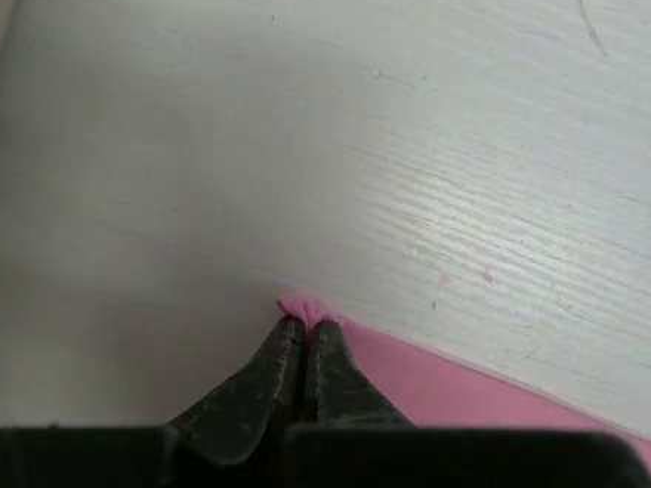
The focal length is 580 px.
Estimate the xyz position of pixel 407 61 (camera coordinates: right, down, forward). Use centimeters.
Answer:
(2.0, -4.5, 14.5)

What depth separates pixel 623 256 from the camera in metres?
0.149

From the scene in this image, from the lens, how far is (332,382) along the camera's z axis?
0.326ft

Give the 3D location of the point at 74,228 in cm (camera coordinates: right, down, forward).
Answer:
(-6.5, -0.4, 15.0)

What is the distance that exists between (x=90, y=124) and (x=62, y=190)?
0.018 m

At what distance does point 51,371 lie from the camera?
0.504 ft

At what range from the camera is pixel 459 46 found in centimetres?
14.5

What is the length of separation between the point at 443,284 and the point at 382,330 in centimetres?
2.0

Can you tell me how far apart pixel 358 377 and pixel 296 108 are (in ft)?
0.243

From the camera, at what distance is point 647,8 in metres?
0.143

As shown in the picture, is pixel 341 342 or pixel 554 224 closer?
pixel 341 342

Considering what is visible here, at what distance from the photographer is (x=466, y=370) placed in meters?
0.152

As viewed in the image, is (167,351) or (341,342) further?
(167,351)

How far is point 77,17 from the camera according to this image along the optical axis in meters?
0.145

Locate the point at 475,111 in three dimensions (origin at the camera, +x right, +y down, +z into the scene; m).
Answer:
(0.038, -0.033, 0.146)

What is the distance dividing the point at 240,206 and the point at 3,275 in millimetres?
65

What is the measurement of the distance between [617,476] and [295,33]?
5.22 inches

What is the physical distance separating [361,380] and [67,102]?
0.104 meters

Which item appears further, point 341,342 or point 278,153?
point 278,153

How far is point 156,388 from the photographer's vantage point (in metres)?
0.154

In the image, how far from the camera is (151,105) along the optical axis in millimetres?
147
